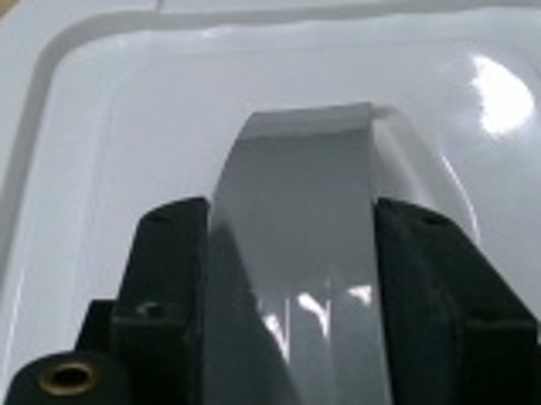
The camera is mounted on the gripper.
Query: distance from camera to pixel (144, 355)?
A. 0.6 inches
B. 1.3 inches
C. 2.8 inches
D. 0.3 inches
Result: C. 2.8 inches
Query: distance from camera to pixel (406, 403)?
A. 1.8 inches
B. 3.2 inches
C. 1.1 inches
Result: B. 3.2 inches
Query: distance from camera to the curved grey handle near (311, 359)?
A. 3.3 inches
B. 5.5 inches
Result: A. 3.3 inches
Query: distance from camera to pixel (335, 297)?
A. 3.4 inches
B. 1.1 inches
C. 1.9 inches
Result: A. 3.4 inches
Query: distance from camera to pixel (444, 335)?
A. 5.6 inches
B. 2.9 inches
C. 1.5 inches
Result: B. 2.9 inches
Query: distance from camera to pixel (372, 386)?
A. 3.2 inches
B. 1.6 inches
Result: A. 3.2 inches
